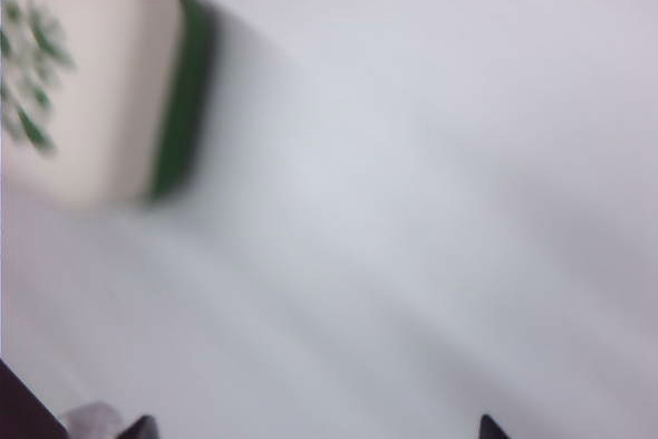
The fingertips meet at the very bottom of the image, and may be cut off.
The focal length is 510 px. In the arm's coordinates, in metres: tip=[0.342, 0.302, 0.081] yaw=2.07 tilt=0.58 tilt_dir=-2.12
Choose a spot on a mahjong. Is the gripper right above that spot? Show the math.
Mahjong: at (90, 84)
Spot straight below the gripper: (438, 302)
Gap right in the picture: about -0.120 m
Gap up in the picture: about 0.083 m
Picture right, in the arm's axes = (cos(yaw), sin(yaw)) = (cos(2.07), sin(2.07)) = (-0.479, 0.878)
Picture up, in the arm's axes = (-sin(yaw), cos(yaw)) = (-0.878, -0.479)
Move = gap right * picture right + gap up * picture up = -0.120 * (-0.479, 0.878) + 0.083 * (-0.878, -0.479) = (-0.015, -0.145) m
Goal = tip + move = (0.342, 0.302) + (-0.015, -0.145) = (0.327, 0.157) m
Length of the move = sqrt((-0.015)^2 + (-0.145)^2) = 0.146 m
Lined up (within 0.02 m)? 0.146 >= 0.02, so no
